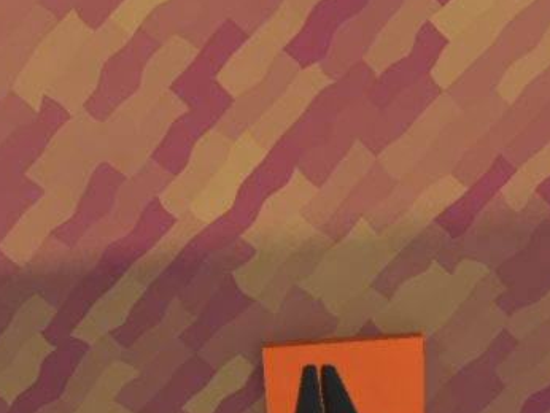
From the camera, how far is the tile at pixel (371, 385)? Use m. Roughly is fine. 0.22 metres
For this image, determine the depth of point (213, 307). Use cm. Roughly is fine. 22 centimetres
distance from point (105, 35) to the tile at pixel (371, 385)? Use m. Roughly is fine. 0.15 metres
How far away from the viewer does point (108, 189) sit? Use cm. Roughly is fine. 21 centimetres
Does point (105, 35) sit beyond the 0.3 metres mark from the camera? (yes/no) no
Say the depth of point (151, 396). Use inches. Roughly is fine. 9 inches
